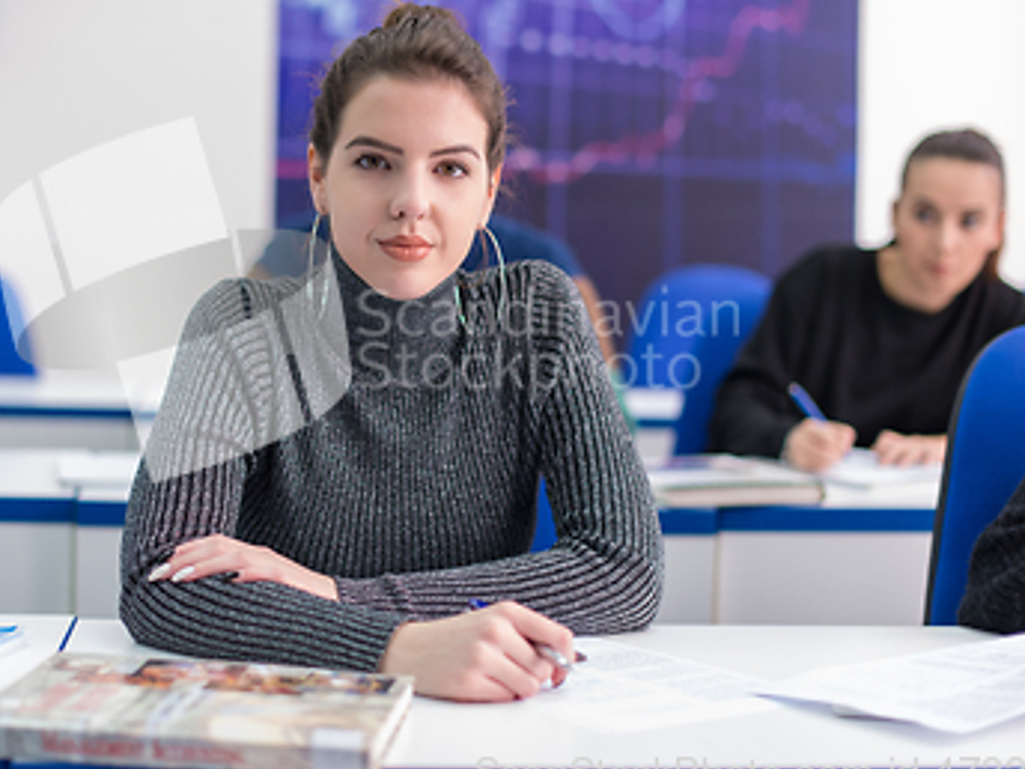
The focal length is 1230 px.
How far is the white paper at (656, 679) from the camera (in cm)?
86.6
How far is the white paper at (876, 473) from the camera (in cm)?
190.4
